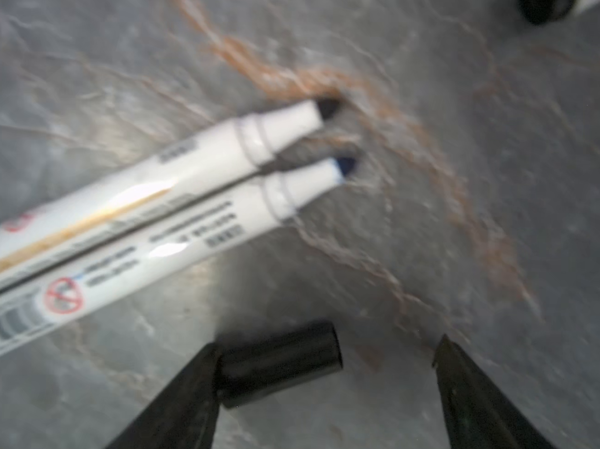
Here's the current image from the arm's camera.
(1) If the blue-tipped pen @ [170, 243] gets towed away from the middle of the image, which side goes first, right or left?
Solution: Left
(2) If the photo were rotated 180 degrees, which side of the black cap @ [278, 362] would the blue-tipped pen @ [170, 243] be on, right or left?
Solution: Right
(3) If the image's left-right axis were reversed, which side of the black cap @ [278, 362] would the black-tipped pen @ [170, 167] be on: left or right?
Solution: Right
